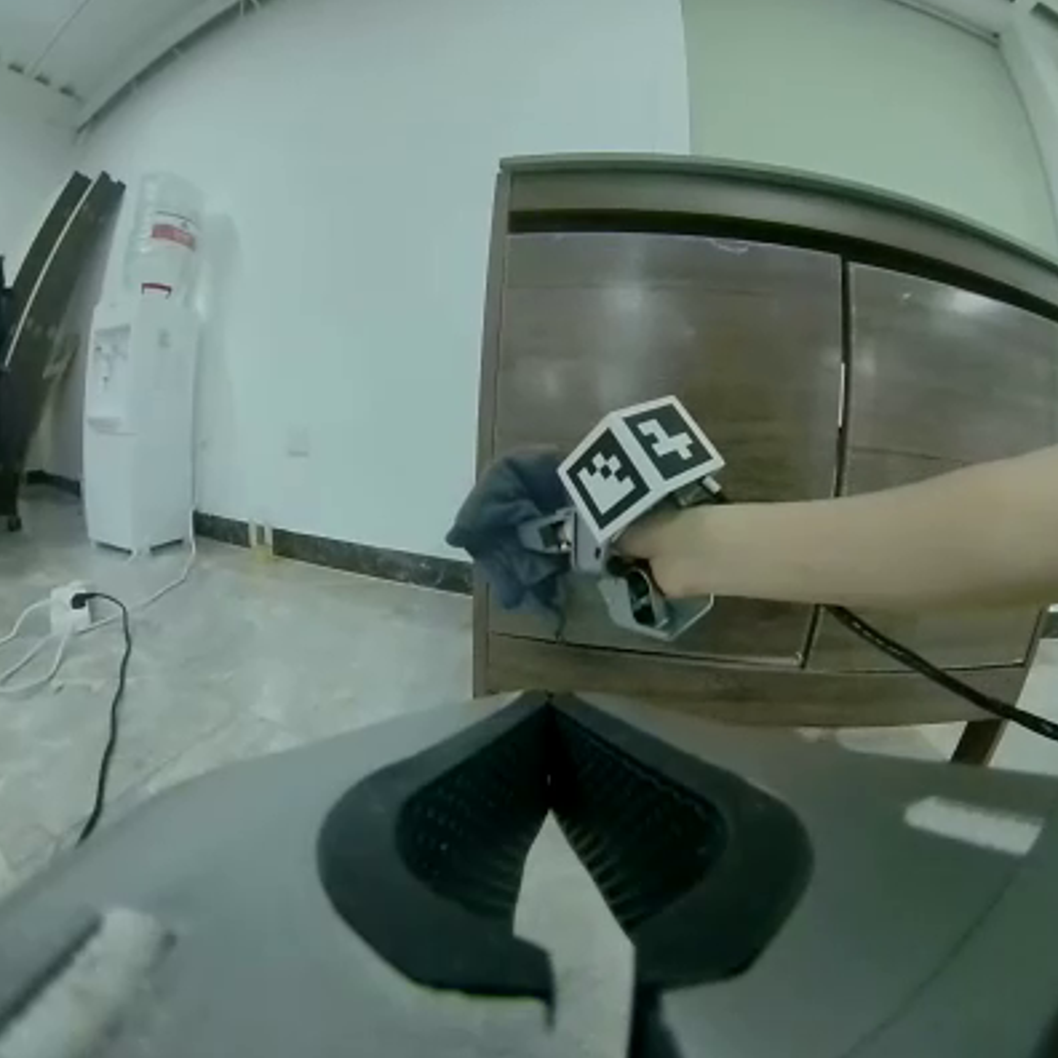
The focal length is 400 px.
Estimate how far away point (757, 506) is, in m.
0.25
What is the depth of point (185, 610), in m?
0.72
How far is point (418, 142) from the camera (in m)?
0.88
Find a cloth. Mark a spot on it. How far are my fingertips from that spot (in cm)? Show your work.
Where the fingertips would meet: pixel (562, 683), depth ≈ 11.0 cm
Cloth: pixel (519, 490), depth ≈ 37.8 cm
Ahead = object depth − fingertip depth = 37.8 − 11.0 = 26.8 cm
Right of the fingertips ≈ -2.3 cm
Down from the fingertips ≈ -6.2 cm
Straight-line distance = √(ahead² + right² + down²) = √(26.8² + (-2.3)² + (-6.2)²) = 27.6 cm
